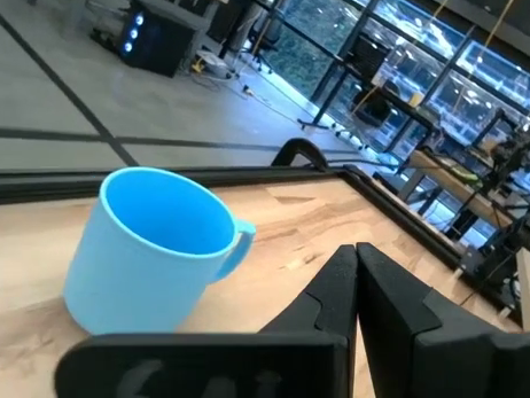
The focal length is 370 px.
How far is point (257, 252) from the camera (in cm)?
42.0
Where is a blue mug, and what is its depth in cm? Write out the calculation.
Pixel: (161, 272)
Endpoints: (82, 233), (208, 283)
Apparent span = √((208 - 82)² + (283 - 233)²) = 136 px
Actual span ≈ 7.9 cm
Distance = focal length × actual span / apparent span = 370 × 7.9 / 136 = 21.5 cm
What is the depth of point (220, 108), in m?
3.55
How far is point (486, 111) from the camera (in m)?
4.31
